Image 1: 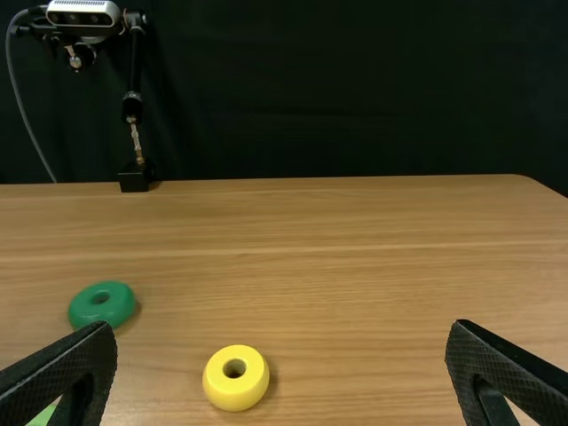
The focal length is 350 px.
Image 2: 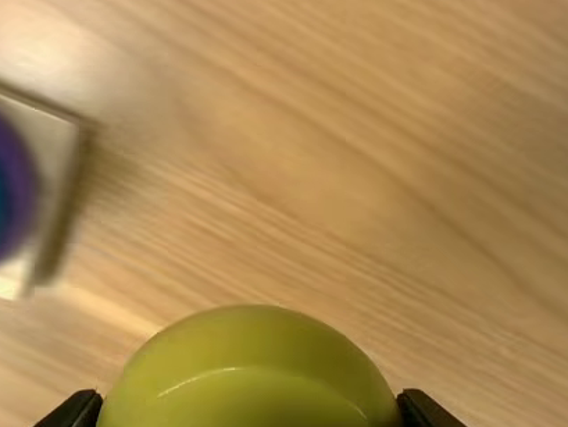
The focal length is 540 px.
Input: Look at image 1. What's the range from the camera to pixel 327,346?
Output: 296 mm
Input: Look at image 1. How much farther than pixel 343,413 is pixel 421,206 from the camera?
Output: 283 mm
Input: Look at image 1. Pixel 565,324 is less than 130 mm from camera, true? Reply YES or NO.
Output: NO
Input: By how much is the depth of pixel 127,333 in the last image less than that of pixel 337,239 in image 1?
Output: 192 mm
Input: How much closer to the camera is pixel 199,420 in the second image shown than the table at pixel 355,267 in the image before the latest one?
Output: 321 mm
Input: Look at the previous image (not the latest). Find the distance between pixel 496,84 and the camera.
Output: 660 mm
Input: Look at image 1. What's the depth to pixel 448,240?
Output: 440 mm
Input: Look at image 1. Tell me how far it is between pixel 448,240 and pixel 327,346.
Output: 241 mm
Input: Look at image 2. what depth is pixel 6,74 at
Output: 224 mm
